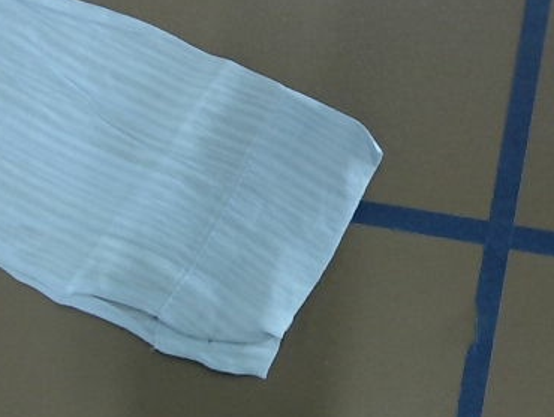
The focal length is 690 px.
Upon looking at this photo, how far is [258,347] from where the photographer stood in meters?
0.29

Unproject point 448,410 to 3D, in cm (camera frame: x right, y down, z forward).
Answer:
(7.1, 8.3, 28.5)

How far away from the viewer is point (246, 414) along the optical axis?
0.29m

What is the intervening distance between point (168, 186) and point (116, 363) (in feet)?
0.26

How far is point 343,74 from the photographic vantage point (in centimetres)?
28.9

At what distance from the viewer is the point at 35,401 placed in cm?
30.6

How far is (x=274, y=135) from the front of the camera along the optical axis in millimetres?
289

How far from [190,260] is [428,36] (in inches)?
5.36

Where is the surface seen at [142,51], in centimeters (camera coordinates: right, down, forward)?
(-5.7, -6.7, 29.7)

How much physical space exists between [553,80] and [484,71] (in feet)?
0.09

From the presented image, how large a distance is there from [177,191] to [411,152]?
0.10 m

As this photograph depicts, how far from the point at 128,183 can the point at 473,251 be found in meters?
0.15

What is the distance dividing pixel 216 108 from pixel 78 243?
0.08m

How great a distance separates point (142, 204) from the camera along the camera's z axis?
293 mm

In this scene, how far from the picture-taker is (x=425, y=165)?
28.5 centimetres

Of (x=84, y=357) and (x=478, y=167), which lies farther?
(x=84, y=357)

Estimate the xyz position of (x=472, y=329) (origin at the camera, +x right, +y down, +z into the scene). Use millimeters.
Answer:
(80, 50, 284)

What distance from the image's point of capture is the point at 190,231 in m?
0.29

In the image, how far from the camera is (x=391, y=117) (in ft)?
0.94

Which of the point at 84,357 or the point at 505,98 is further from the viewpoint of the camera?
the point at 84,357
